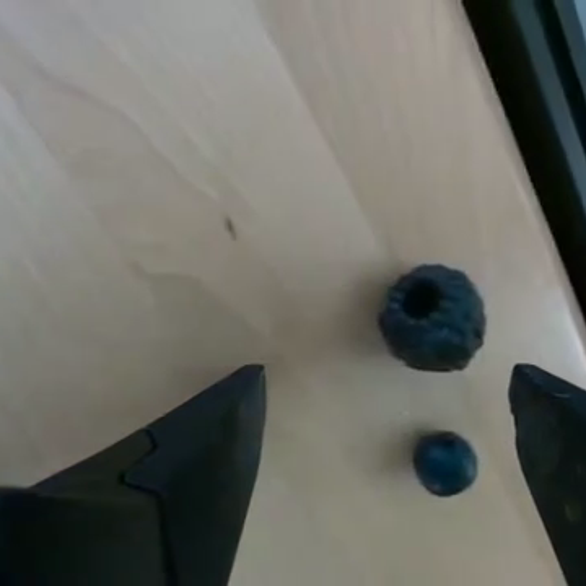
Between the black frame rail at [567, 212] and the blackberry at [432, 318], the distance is 0.059 meters.
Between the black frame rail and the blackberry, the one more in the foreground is the blackberry.
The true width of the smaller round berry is 0.015 meters.
